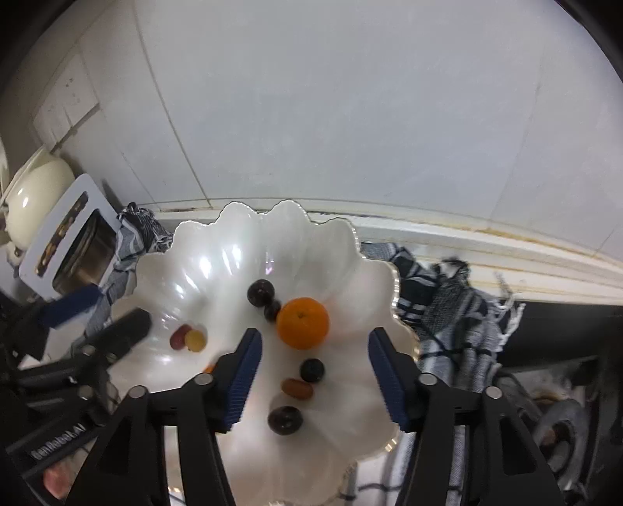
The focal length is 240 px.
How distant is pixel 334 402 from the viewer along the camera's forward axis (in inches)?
7.05

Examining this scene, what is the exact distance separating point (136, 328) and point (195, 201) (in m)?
0.222

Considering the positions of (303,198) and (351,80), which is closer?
(351,80)

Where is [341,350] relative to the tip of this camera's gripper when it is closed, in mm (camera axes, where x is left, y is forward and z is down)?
(-23, 75, 37)

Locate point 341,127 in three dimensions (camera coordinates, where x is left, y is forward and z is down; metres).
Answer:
(-0.022, 0.173, -0.116)

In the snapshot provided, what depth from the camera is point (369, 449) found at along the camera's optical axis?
12.0 centimetres

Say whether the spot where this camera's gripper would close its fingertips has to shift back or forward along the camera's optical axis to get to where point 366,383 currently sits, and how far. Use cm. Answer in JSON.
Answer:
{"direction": "forward", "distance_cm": 4.4}

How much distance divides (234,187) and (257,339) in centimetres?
20.4

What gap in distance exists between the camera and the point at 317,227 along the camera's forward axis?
23.1 centimetres

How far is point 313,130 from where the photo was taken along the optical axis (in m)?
0.181

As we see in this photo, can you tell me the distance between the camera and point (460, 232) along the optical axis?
0.755ft

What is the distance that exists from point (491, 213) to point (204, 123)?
1.013 feet

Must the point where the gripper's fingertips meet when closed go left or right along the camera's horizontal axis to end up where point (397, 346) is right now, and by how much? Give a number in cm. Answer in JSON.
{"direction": "right", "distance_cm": 5.9}

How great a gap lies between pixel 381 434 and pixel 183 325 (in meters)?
0.213

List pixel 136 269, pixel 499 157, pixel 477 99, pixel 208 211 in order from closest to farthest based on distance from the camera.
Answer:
pixel 477 99 → pixel 499 157 → pixel 136 269 → pixel 208 211

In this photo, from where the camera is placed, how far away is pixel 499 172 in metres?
0.162

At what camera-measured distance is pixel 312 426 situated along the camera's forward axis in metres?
0.172

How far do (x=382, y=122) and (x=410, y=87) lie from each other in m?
0.039

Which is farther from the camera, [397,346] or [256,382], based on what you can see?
[256,382]

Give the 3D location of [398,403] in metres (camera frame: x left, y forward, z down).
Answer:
(-0.029, 0.071, 0.048)

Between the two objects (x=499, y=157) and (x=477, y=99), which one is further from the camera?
(x=499, y=157)

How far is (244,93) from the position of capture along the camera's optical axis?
156 mm

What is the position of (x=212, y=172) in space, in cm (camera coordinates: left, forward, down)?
(11.6, 23.7, -10.7)

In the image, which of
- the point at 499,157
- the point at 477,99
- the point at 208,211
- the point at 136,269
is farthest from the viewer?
the point at 208,211

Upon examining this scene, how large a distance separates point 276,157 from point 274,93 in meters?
0.066

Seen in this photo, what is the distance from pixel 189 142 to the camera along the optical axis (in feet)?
0.664

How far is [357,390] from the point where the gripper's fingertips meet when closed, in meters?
0.084
